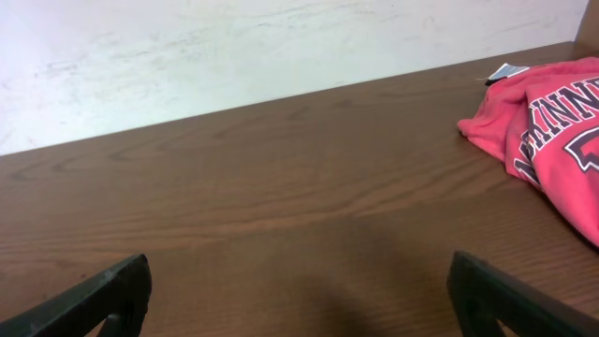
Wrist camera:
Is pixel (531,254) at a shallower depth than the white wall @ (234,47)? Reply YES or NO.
YES.
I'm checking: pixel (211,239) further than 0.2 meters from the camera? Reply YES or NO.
YES.
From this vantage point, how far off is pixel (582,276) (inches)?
9.1 inches.
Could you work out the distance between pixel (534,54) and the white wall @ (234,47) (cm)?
55.8 centimeters.
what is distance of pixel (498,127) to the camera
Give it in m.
0.353 meters.
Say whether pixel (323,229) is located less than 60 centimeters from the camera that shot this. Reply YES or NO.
YES.
